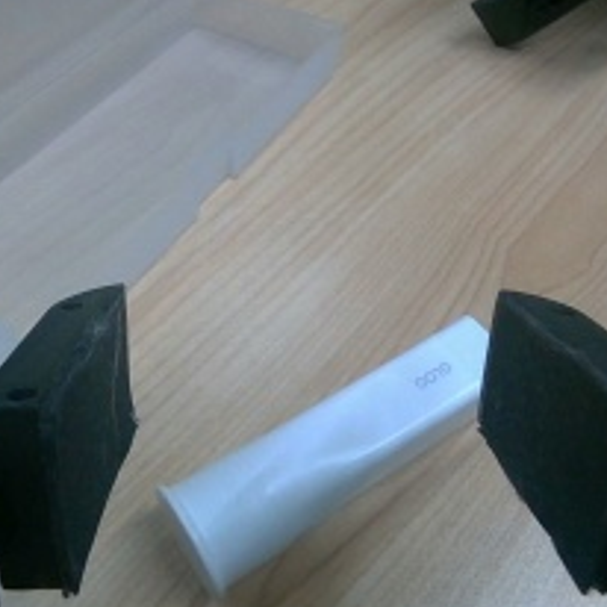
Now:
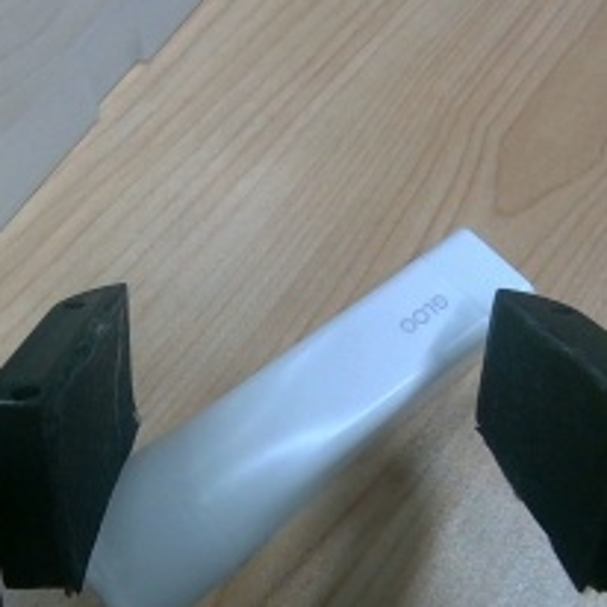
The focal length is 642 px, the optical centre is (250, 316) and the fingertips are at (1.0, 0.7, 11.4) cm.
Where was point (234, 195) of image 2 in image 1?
[296, 282]
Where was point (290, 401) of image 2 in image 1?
[321, 432]
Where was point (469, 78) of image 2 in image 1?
[487, 199]
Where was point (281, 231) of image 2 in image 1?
[331, 311]
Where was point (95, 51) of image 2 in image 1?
[198, 168]
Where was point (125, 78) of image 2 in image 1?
[218, 188]
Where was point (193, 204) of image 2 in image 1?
[265, 287]
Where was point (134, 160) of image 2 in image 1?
[222, 251]
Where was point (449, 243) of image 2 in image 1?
[457, 325]
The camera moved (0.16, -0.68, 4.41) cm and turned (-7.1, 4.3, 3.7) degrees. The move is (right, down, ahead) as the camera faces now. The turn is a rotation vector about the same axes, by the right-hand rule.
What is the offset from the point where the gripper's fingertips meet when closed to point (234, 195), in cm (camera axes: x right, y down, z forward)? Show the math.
Same point in image 1: (296, 282)
Lens distortion: small
Without the rotation = (296, 282) rotated by (7.1, -4.3, -3.7) degrees = (243, 200)
Shift in x = 243 - 234 = 9 px, too small to triangulate
Depth: about 14.8 cm
Right of the camera = (x - centre x) * depth / focal length = (234 - 250) * 14.8 / 642 = -0.4 cm
Down from the camera = (y - centre y) * depth / focal length = (195 - 316) * 14.8 / 642 = -2.8 cm
From the fingertips = (right, down, depth) - fingertips = (-0.4, -2.8, 14.8) - (1.0, 0.7, 11.4) = (-1.4, -3.5, 3.4) cm
Is that point where the fingertips would close? no
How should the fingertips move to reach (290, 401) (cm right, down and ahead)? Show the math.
Same point in image 1: (321, 432)
Lens distortion: small
Without the rotation = (321, 432) rotated by (7.1, -4.3, -3.7) degrees = (276, 348)
Shift in y = 348 - 401 = -53 px
Pixels from centre = 348 - 316 = 32 px
Depth = (focal length * move down - pixels from centre * move ahead) / shift = (642 * (-0.68) - 32 * 4.41) / (-53) = (-436.56 - 141.12) / (-53) = -577.68 / (-53) = 10.9 cm
Right of the camera = (x - centre x) * depth / focal length = (290 - 250) * 10.9 / 642 = 0.7 cm
Down from the camera = (y - centre y) * depth / focal length = (401 - 316) * 10.9 / 642 = 1.4 cm
From the fingertips = (right, down, depth) - fingertips = (0.7, 1.4, 10.9) - (1.0, 0.7, 11.4) = (-0.3, 0.7, -0.5) cm
Is that point where the fingertips would close? yes
